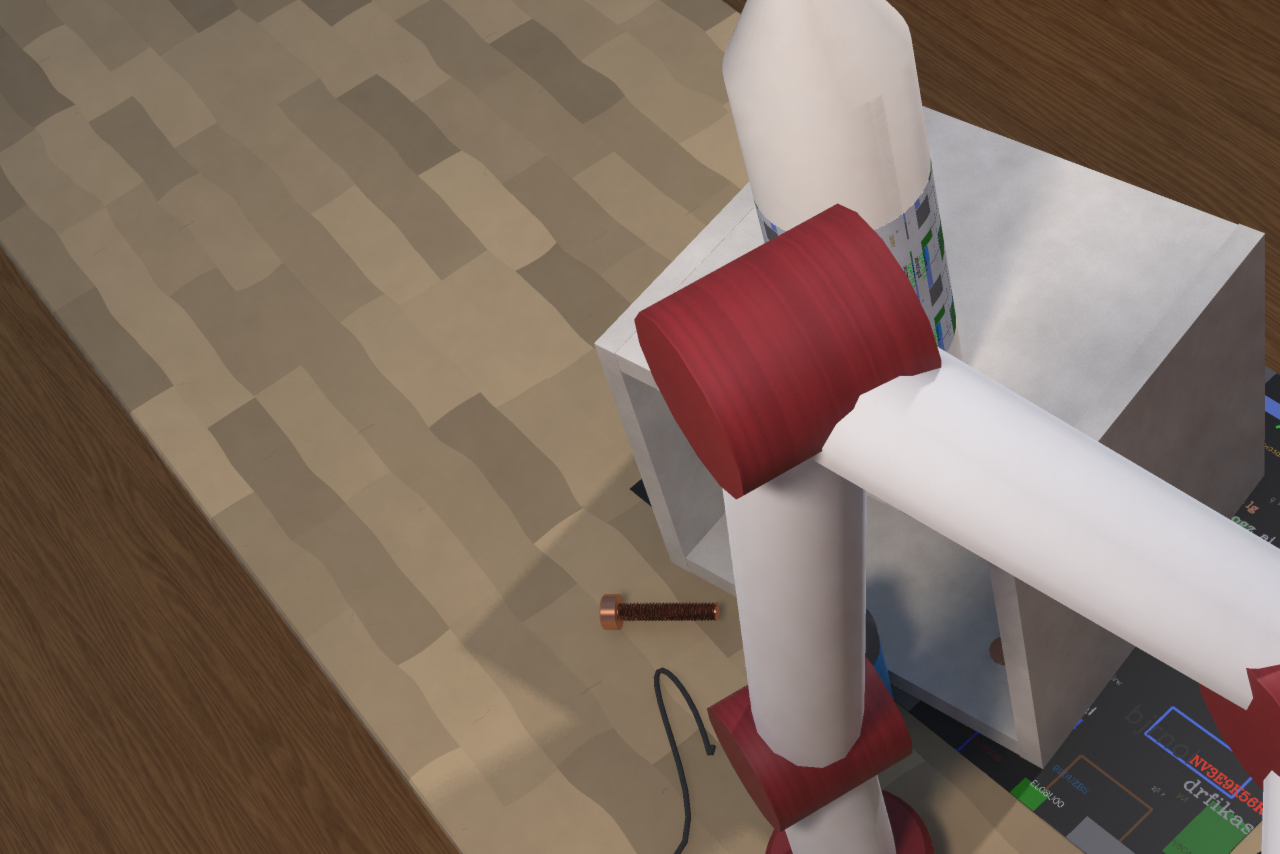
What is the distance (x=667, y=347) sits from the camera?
71.0 cm

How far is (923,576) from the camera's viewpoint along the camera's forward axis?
4.358ft

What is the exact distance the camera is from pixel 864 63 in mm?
966

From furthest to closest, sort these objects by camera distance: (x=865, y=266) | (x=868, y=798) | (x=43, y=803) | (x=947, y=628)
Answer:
(x=43, y=803), (x=947, y=628), (x=868, y=798), (x=865, y=266)

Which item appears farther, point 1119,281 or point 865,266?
point 1119,281

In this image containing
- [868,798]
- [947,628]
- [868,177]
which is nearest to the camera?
[868,177]

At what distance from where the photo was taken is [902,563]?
1338mm

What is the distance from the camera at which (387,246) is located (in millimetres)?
1646

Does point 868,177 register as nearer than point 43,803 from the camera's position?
Yes

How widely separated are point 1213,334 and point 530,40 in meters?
0.757

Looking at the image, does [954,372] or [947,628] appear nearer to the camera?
[954,372]

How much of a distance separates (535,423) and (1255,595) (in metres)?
0.819

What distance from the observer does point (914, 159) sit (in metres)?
1.018

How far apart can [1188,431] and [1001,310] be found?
0.129m

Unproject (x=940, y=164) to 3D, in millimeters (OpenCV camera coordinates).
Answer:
(175, -153, 1266)

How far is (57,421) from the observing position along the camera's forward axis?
251.8cm

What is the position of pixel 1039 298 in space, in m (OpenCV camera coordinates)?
(0.218, -0.070, 1.185)

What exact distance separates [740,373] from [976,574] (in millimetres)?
657

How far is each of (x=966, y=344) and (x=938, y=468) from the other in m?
0.467

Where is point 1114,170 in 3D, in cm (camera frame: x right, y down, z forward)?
(52.6, -28.4, 240.4)

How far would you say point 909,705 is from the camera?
4.236 ft

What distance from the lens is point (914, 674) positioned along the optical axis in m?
1.286

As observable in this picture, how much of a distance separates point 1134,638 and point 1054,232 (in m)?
0.504
